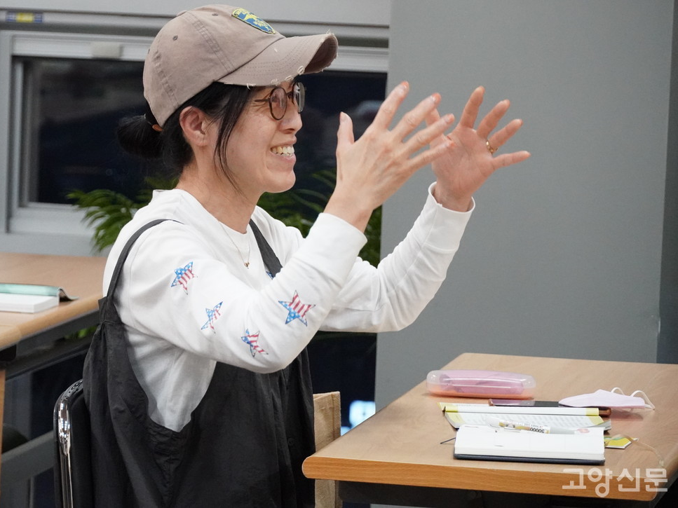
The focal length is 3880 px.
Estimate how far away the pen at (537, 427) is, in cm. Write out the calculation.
Edges: (486, 421), (576, 432)
Real span across the line of sight ~ 12.3 cm
Apparent span = sqrt((576 - 486)**2 + (432 - 421)**2) = 91 px
Depth = focal length * real span / apparent span = 3880 * 12.3 / 91 = 524.4 cm
